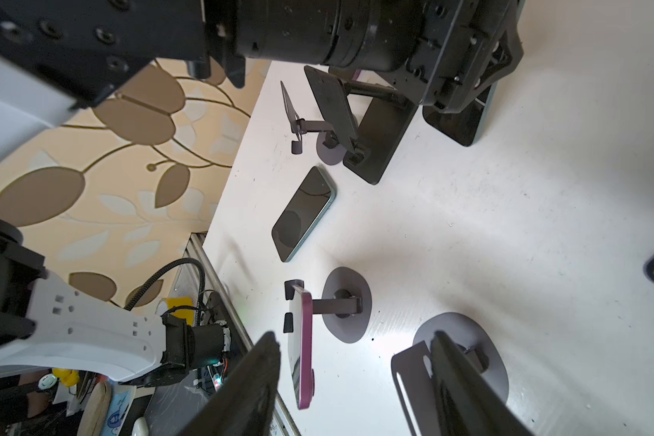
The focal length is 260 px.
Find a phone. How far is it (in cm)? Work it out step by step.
Location: (313, 197)
Edge pixels: (277, 250), (326, 177)
Apparent size = sqrt((326 - 277)^2 + (250 - 177)^2) = 88 px
True size: about 14.6 cm
Distance = focal length * true size / apparent size = 260 * 14.6 / 88 = 43.1 cm
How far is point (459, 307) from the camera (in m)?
0.251
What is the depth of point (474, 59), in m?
0.164
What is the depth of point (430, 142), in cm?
30.1
